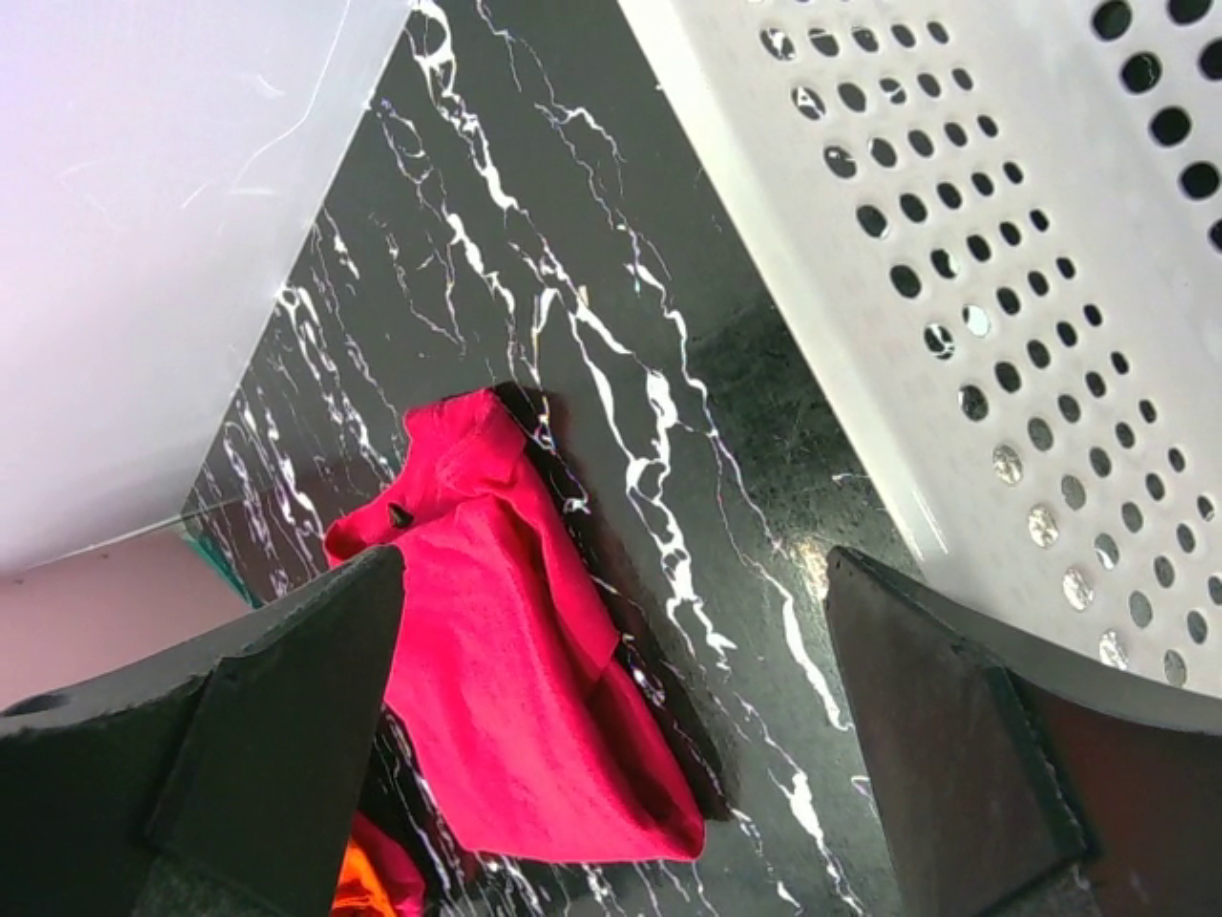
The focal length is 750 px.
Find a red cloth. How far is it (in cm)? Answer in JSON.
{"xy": [548, 763], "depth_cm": 32.9}
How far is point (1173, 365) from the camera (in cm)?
15.0
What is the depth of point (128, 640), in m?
0.697
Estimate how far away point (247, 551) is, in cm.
69.3
